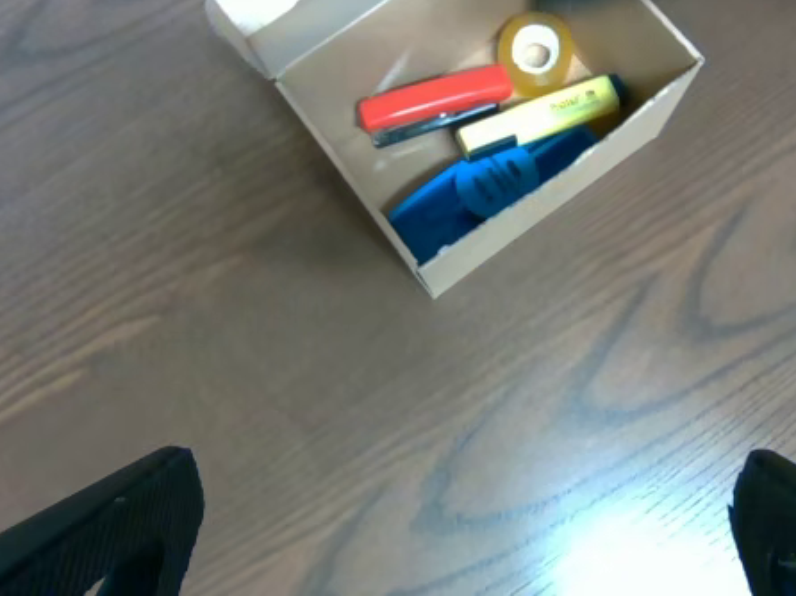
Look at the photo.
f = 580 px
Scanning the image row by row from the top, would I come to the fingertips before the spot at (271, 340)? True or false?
False.
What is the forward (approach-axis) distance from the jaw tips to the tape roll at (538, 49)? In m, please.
Looks like 0.360 metres.
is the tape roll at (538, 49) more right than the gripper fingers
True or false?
true
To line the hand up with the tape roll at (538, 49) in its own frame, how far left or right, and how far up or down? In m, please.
It's 0.053 metres to the right and 0.037 metres up.
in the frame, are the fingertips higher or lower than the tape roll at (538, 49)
In the frame, the fingertips appear lower than the tape roll at (538, 49).
